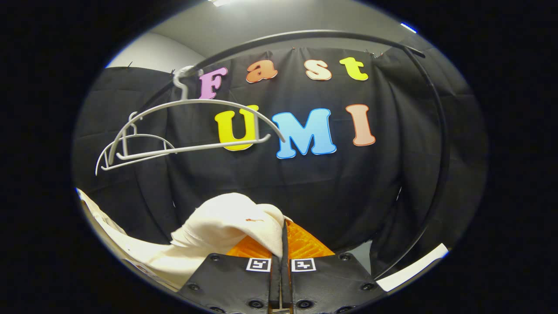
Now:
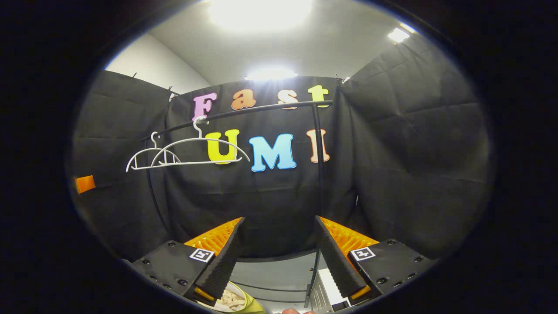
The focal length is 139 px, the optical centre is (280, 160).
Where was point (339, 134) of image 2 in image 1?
[382, 113]
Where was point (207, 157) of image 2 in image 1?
[217, 141]
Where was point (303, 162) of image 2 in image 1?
[344, 145]
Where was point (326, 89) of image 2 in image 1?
[360, 61]
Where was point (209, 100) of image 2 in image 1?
[218, 76]
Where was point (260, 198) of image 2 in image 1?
[289, 194]
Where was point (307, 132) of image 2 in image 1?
[347, 108]
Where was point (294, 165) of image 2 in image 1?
[333, 149]
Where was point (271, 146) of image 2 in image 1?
[302, 125]
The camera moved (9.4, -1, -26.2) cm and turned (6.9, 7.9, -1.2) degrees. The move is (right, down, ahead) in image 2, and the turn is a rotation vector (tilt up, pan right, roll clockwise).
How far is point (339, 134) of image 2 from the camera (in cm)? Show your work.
Same point in image 1: (382, 113)
Lens distortion: too large to triangulate
Depth: about 108.2 cm
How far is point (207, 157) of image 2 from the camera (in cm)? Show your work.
Same point in image 1: (217, 141)
Lens distortion: too large to triangulate
Depth: about 106.5 cm
